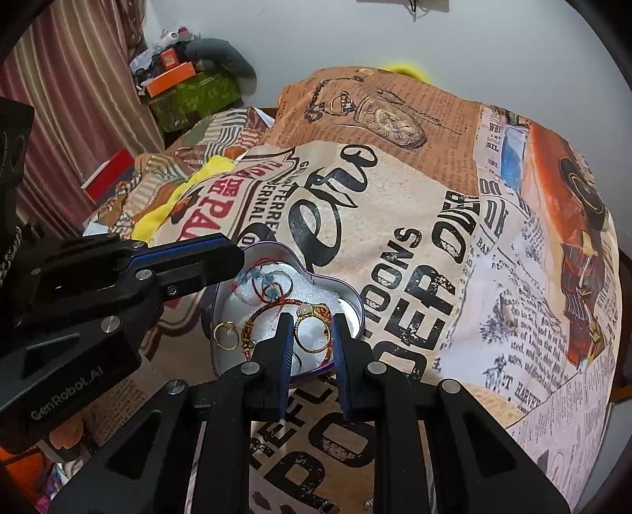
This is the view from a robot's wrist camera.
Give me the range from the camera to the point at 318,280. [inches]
6 in
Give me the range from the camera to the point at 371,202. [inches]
9 in
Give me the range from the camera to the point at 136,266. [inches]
3 in
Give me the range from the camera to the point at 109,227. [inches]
22 in
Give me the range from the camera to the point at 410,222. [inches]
8 in
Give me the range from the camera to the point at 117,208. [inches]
24 in
